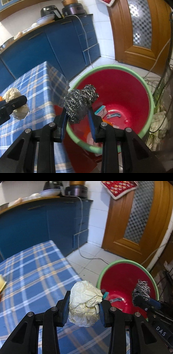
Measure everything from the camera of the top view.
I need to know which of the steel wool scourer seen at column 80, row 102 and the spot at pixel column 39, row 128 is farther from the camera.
the spot at pixel column 39, row 128

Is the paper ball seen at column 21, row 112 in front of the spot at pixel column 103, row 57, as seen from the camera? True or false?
true

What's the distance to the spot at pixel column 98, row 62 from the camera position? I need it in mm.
1285 mm

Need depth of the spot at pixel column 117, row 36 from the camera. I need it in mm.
873 mm

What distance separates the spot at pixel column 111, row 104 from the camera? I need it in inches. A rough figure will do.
16 in

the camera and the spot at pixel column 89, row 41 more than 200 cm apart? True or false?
false

